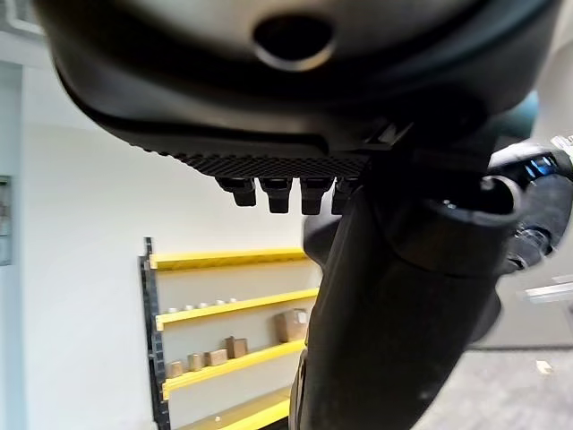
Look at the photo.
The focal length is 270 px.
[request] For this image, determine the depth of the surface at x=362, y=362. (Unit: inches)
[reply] 2.7 in
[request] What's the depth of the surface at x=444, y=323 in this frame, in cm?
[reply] 6.2 cm
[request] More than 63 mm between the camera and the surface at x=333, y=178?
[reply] Yes
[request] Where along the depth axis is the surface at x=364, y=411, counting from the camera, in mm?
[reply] 74 mm
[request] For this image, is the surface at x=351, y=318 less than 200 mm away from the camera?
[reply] Yes
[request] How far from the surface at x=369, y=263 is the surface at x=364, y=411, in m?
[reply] 0.044 m
